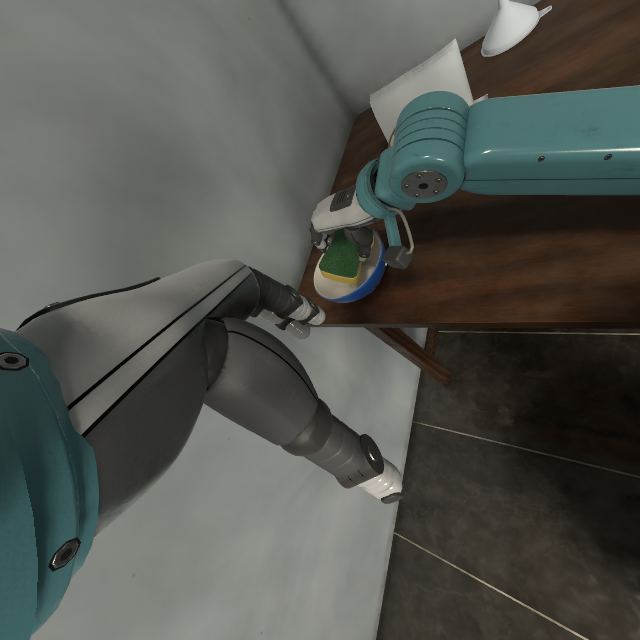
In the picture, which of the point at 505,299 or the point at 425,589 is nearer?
the point at 505,299

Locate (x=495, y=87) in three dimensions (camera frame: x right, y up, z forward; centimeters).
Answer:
(33.9, 44.9, 54.4)

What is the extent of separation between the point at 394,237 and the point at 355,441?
240 mm

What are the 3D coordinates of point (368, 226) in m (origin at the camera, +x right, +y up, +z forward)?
(0.106, 0.205, 0.617)

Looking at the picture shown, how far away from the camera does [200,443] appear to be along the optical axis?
52.4 centimetres

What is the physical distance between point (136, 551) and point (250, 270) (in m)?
0.56

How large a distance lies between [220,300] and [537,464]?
44.62 inches

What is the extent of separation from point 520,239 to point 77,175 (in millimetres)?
633

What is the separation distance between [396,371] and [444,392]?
234mm

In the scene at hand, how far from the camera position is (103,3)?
1.400 ft

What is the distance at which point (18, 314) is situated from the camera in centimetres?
35.8

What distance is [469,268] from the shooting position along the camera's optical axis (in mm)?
425

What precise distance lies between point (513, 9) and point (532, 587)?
1.36 m

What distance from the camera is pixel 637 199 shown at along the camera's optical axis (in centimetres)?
32.7

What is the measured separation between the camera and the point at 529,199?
0.41m

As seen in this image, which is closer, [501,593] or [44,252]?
[44,252]

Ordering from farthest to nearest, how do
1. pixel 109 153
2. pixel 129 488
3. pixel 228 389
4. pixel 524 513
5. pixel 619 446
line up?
pixel 524 513, pixel 619 446, pixel 109 153, pixel 228 389, pixel 129 488

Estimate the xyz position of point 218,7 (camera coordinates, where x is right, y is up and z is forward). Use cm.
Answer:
(-20.2, 62.3, 56.2)

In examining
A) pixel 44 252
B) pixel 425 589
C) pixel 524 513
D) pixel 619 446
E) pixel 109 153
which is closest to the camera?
pixel 44 252

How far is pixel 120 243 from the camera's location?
438mm

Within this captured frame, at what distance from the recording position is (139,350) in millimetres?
60

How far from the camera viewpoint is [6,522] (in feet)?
0.11

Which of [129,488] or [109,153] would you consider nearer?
[129,488]
